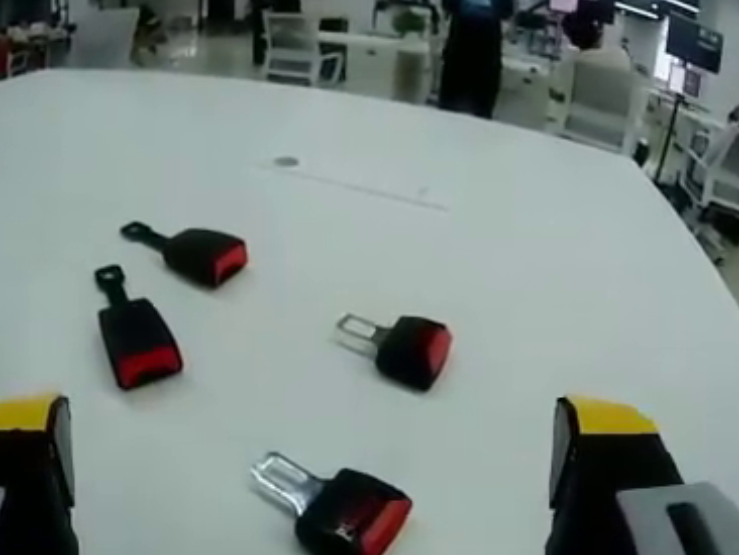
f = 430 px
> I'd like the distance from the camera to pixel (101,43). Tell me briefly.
From where the picture was taken, pixel (101,43) is about 51.5 inches away.
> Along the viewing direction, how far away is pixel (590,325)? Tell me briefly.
Relative to the camera, pixel (590,325) sits at a depth of 15.4 inches.
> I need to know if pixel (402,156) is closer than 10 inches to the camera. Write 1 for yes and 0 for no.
0
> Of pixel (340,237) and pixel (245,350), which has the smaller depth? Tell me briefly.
Of pixel (340,237) and pixel (245,350), the shallower in depth is pixel (245,350).
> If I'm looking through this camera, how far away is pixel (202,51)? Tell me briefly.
Measured from the camera, pixel (202,51) is 173.0 inches away.
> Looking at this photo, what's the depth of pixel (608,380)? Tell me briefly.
From where the picture was taken, pixel (608,380) is about 13.0 inches away.
